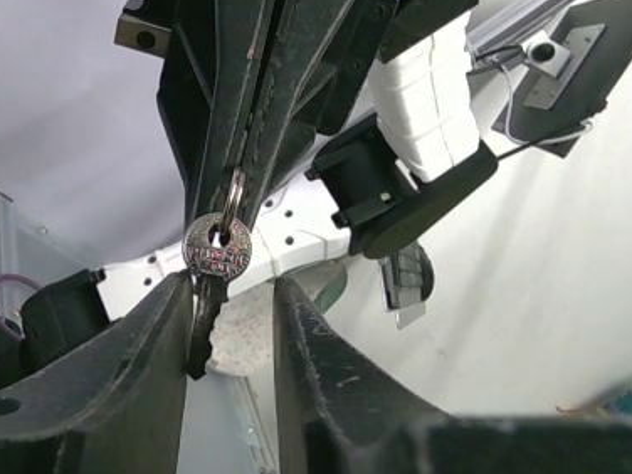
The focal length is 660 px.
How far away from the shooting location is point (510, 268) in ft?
4.49

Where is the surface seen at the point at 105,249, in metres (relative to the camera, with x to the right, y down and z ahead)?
(-0.282, 0.017, 0.859)

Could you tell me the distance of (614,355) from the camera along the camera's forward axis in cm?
183.7

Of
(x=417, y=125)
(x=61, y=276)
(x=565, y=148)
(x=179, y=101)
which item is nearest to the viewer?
(x=179, y=101)

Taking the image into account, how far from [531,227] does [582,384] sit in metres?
0.84

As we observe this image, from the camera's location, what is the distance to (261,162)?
0.15 meters

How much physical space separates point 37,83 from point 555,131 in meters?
0.54

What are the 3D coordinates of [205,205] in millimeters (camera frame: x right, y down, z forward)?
(-25, -7, 146)

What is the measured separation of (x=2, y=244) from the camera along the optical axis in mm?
685

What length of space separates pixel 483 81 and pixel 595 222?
0.54 meters

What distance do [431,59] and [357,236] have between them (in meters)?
0.17

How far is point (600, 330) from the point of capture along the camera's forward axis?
1695mm

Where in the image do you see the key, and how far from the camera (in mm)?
(214, 254), 142 mm

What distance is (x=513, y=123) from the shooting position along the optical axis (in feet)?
2.59

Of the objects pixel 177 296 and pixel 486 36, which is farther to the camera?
pixel 486 36

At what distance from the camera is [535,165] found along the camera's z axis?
1.14 meters

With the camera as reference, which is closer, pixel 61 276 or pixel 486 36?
pixel 61 276

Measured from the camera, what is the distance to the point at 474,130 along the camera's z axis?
47.2cm
